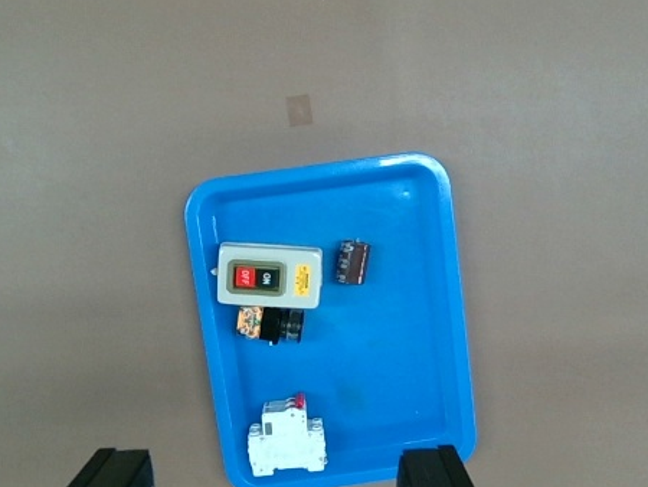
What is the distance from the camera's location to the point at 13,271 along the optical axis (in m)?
0.564

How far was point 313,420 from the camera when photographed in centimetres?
58.0

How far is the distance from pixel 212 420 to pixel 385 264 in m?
0.248

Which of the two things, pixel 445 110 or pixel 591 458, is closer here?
pixel 445 110

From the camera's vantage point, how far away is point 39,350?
572 millimetres

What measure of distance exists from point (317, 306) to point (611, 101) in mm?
367

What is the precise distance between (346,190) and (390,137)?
0.230ft

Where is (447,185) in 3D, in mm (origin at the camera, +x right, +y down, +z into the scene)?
(119, -56, 548)

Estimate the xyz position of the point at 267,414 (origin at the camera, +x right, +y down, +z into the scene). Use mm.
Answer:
(-57, 172, 553)

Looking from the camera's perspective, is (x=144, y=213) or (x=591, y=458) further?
(x=591, y=458)

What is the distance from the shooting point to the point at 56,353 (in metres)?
0.573

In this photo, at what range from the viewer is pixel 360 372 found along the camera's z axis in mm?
589

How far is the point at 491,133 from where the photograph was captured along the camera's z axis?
22.71 inches

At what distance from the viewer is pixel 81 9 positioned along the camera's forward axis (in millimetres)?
548

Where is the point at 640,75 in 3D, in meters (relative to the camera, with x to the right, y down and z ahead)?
(0.322, -0.170, 0.580)

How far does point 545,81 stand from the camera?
57.5 cm

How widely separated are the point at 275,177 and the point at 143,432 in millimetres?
306

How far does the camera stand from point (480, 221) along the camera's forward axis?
58.3cm

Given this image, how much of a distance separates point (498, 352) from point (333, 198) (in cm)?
24.2

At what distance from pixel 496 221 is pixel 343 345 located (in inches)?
8.06

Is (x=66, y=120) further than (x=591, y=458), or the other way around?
(x=591, y=458)
